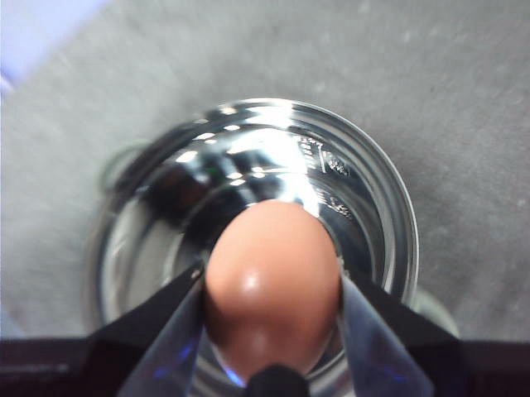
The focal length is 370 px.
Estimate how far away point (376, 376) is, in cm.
9.2
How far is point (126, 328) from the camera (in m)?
0.084
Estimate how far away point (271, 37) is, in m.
0.530
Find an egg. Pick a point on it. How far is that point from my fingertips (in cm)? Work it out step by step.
Where the fingertips would meet: pixel (271, 269), depth ≈ 13.4 cm
Egg: pixel (273, 283), depth ≈ 10.1 cm
Forward = object depth − fingertip depth = 10.1 − 13.4 = -3.3 cm
Right of the fingertips ≈ 0.1 cm
Down from the fingertips ≈ -0.3 cm
Distance = √(forward² + right² + down²) = √((-3.3)² + 0.1² + (-0.3)²) = 3.3 cm
